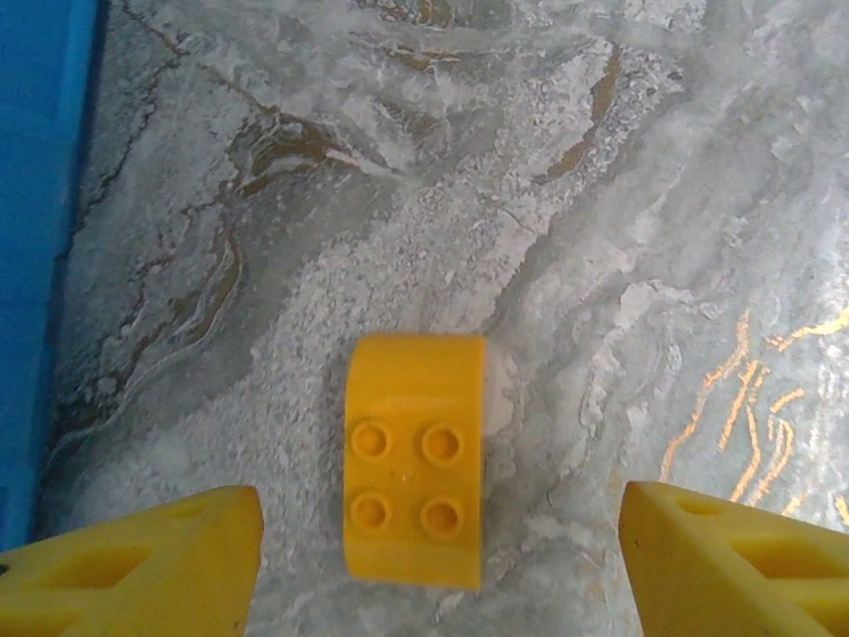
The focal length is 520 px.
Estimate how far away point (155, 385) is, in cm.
15.0
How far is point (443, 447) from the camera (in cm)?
11.6
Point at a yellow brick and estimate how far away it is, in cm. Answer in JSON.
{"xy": [415, 458], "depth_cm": 11.7}
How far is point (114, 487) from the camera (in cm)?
15.1
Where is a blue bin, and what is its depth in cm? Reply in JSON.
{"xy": [40, 199], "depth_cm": 12.3}
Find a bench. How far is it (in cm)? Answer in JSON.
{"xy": [597, 199], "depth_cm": 13.1}
